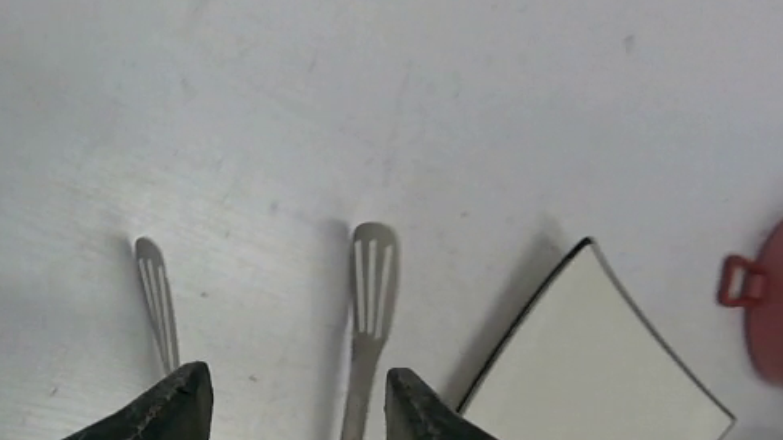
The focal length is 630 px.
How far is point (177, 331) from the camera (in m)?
0.28
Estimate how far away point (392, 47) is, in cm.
31.2
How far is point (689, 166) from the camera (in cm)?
42.9
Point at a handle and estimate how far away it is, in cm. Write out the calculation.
Pixel: (738, 267)
Endpoints: (738, 307), (748, 258)
Apparent span = √((748 − 738)² + (307 − 258)²) = 50 px
True span ≈ 3.7 cm
Depth = focal length × true span / apparent span = 630 × 3.7 / 50 = 46.6 cm
